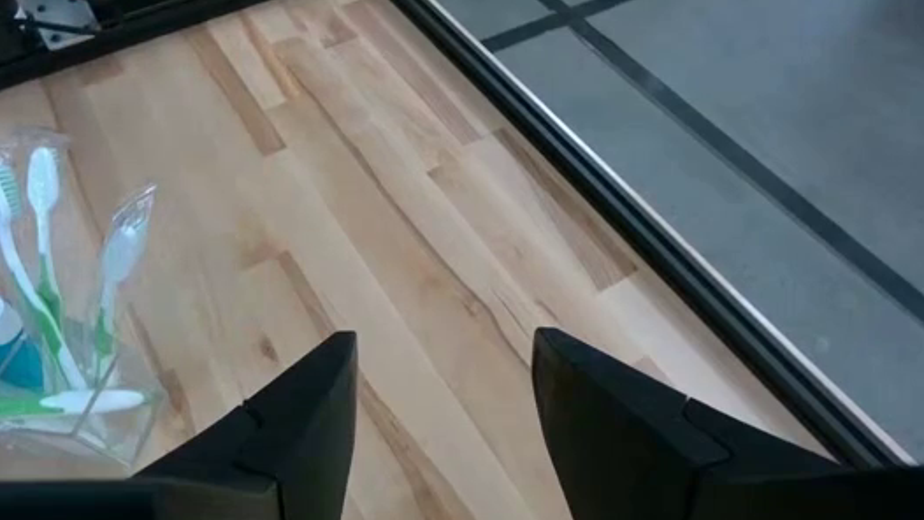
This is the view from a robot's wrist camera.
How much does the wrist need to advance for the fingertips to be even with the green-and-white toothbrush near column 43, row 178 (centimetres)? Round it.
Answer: 18 cm or so.
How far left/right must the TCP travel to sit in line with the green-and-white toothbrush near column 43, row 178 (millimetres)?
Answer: That's 187 mm left.
